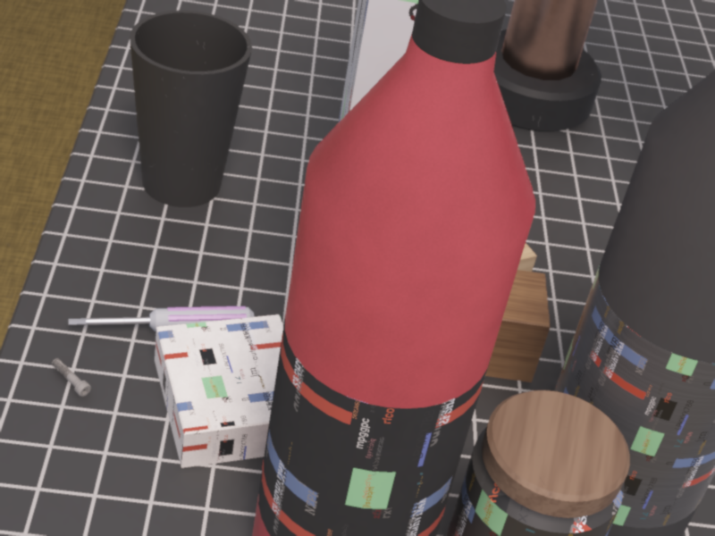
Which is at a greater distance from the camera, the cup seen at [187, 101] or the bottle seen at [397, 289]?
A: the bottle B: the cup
B
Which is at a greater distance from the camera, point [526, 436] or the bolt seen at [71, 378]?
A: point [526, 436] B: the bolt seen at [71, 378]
B
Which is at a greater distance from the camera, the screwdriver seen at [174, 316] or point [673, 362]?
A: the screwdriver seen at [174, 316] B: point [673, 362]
A
